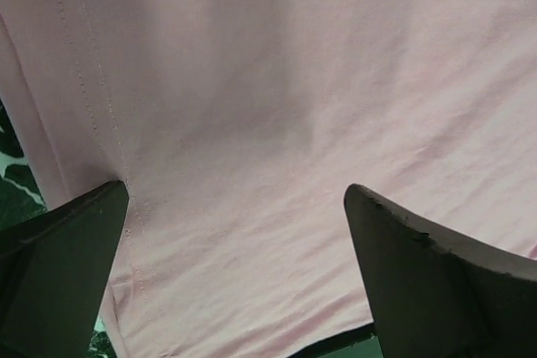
Estimate the camera's range to the pink cloth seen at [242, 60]. Report lengths in centimeters. Reply in plain English.
Looks like 13.7 cm.
sideways offset the pink cloth vs gripper
Report lengths in centimeters. Reply in plain English.
From here, 0.3 cm to the right.
